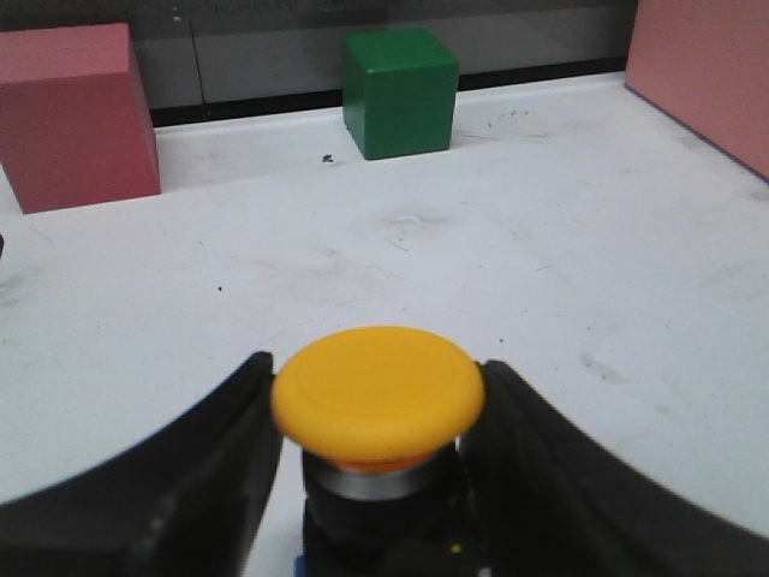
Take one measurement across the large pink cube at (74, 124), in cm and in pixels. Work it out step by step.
True span ~ 8.1 cm
Endpoints: (63, 28), (84, 203)
Span in the image = sqrt((84 - 63)**2 + (203 - 28)**2) = 176 px
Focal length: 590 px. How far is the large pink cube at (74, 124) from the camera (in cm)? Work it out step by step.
Distance = focal length * true span / span in the image = 590 * 8.1 / 176 = 27.2 cm
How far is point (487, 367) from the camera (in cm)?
11.3
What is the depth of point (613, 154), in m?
0.327
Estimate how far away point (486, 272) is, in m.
0.248
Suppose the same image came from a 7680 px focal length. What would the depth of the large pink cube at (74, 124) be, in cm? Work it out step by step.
Distance = focal length * true span / span in the image = 7680 * 8.1 / 176 = 353.5 cm
